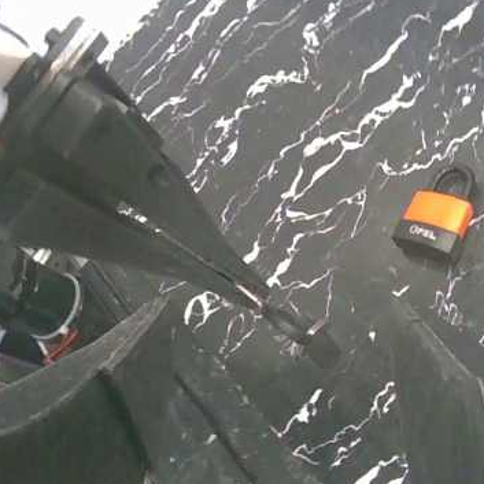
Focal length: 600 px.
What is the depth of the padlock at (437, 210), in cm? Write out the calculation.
Real size ~ 4.1 cm
Edges: (411, 202), (469, 220)
Size in pixels = sqrt((469 - 411)**2 + (220 - 202)**2) = 61 px
Depth = focal length * real size / size in pixels = 600 * 4.1 / 61 = 40.3 cm
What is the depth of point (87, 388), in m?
0.09
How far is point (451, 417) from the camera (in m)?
0.10
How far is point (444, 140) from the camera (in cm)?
45.6
